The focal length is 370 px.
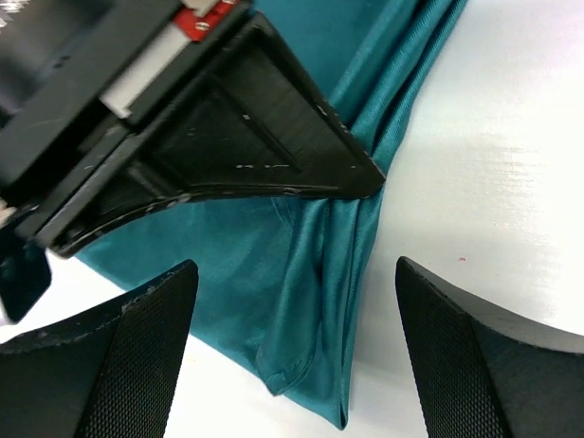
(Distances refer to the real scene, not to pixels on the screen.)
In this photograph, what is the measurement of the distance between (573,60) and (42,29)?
17.1 centimetres

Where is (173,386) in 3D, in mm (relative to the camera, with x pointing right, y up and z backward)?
(-39, -56, -124)

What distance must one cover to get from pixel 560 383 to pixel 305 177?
0.103 metres

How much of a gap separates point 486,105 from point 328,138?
6.5 cm

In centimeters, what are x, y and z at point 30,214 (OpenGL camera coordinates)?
(-7.8, 0.1, -11.1)

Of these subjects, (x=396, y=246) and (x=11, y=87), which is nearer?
(x=11, y=87)

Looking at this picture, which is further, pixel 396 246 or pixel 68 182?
pixel 396 246

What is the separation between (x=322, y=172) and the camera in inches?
5.70

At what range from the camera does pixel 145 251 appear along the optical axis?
0.812 ft

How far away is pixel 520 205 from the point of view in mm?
138

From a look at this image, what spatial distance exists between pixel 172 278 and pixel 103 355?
0.046 metres

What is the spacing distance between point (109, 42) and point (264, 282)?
0.134 metres

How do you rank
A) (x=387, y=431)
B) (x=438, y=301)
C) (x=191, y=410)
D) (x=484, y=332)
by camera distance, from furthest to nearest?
(x=191, y=410) > (x=387, y=431) > (x=438, y=301) > (x=484, y=332)

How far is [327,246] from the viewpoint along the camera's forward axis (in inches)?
6.81

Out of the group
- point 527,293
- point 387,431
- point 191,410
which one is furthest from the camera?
point 191,410

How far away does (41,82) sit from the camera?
101mm

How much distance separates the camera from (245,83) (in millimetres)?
120

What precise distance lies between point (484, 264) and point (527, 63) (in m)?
0.078

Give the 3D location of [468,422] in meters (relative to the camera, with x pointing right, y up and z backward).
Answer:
(0.042, -0.048, -0.086)

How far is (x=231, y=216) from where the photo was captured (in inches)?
8.30

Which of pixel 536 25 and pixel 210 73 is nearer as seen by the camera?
pixel 210 73

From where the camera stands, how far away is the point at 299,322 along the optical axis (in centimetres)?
17.7

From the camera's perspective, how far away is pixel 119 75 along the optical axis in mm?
101
